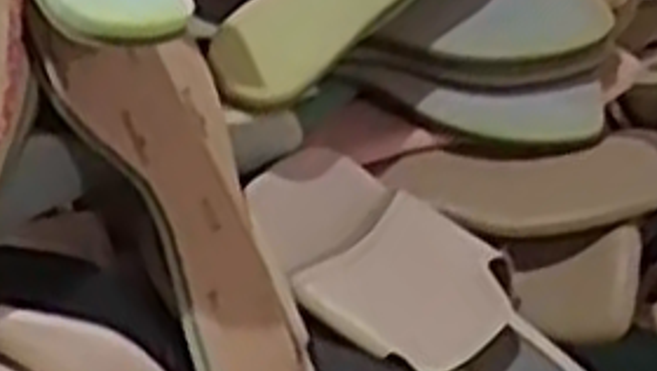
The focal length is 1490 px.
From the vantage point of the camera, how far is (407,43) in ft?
2.514

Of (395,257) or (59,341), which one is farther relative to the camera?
(395,257)

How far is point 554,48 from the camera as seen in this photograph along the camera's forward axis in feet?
2.464

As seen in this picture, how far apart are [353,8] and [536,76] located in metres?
0.099

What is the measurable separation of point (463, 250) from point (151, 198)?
16.7cm

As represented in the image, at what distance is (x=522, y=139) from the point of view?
759 millimetres

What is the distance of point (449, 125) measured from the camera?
0.771 m

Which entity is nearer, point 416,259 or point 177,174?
point 177,174

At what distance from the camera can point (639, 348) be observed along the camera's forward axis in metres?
0.820

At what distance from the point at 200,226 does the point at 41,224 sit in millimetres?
116

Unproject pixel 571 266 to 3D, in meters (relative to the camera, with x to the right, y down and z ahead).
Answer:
(0.119, 0.040, 0.739)

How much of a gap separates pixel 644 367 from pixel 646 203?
0.127 meters

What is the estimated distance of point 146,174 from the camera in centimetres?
63.0

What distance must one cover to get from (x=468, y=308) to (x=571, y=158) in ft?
0.315

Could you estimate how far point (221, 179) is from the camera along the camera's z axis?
66.1 centimetres

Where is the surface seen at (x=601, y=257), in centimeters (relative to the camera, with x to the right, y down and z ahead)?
(13.2, 3.5, 73.3)

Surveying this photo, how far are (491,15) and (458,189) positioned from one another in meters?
0.091

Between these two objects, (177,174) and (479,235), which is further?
(479,235)

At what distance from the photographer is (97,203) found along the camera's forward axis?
0.699 meters

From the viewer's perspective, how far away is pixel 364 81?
2.565ft

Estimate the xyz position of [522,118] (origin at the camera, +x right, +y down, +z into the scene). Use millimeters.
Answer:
(97, -34, 758)
